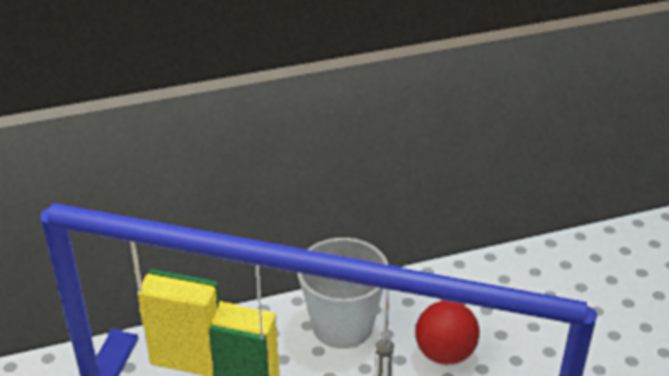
Q: I'm checking: the ball seen at x=446, y=332 further than 200 centimetres from the camera? Reply YES or NO.
A: NO.
Q: in the picture how much farther away the spot at x=526, y=332 is than the sponge seen at x=244, y=353
A: Approx. 16.8 centimetres.
Q: Can you tell how far the cup seen at x=343, y=315 is from the camera?
A: Approx. 109.0 centimetres.
Q: Tell me the distance from the camera to the spot at x=535, y=65.
A: Approx. 145.0 centimetres.
Q: Estimate the camera's range to the spot at x=245, y=288.
A: Approx. 153.6 centimetres.
Q: Estimate the camera's range to the spot at x=247, y=286.
A: Approx. 153.5 centimetres.
